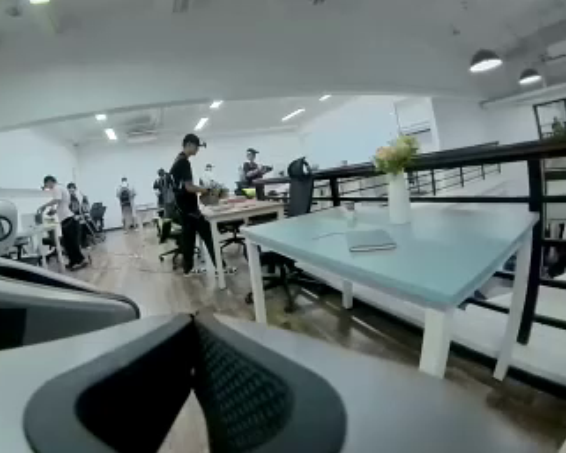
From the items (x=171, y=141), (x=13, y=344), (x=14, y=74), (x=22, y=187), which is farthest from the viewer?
(x=171, y=141)

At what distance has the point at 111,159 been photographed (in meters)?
4.641

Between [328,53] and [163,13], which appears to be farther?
[328,53]

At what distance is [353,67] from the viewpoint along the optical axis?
12.794 ft

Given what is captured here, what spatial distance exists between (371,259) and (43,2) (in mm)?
2987

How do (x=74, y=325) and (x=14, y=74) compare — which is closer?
(x=74, y=325)

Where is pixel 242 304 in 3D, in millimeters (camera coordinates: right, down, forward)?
(-331, 683, 2329)

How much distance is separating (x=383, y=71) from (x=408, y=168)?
3520 mm

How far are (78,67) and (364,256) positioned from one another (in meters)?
3.576

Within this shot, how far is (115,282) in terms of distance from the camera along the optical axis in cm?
302.5

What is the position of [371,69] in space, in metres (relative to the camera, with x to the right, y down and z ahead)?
(1.578, -2.475, 4.035)

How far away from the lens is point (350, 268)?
2.779 feet

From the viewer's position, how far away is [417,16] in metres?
3.881

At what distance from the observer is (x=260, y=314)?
1692 millimetres

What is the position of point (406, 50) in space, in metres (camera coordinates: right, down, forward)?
(2.418, -3.005, 4.245)

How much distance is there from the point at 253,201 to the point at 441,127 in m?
4.712

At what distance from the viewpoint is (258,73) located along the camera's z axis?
327.3cm

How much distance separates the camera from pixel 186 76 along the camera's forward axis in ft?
9.396

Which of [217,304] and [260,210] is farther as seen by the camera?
[260,210]

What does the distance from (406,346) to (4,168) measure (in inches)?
191.19

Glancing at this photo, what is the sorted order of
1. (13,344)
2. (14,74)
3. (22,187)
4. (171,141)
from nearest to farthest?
(13,344)
(14,74)
(22,187)
(171,141)

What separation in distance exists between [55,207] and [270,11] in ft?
15.400

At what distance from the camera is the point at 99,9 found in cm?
206.6
